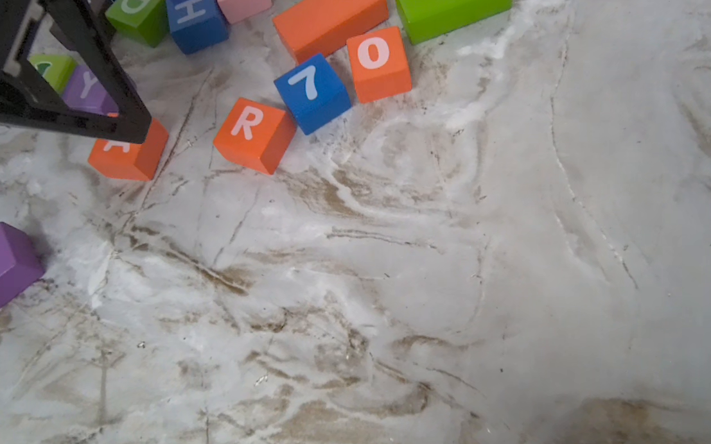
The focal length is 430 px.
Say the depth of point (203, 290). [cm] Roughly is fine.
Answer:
22 cm
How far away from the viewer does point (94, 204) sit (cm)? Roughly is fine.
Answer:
26 cm
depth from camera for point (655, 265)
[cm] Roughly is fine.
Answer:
17 cm
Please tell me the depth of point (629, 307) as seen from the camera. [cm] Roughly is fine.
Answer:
17 cm
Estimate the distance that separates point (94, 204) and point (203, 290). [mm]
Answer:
87 mm
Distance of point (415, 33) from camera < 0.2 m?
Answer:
No
